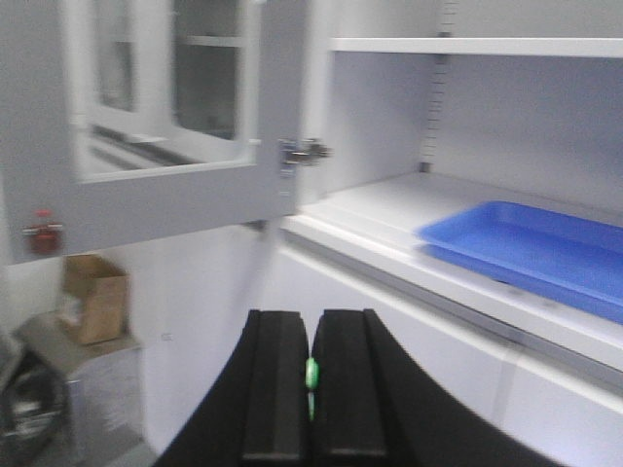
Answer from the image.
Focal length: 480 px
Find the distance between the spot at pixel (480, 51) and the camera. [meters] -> 0.605 m
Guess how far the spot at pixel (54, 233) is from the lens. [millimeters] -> 606 mm
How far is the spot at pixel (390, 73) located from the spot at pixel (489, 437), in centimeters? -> 95.0 cm
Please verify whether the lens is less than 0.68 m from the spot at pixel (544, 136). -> No
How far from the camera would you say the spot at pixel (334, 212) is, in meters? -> 0.840 m
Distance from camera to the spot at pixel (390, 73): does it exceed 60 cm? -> Yes
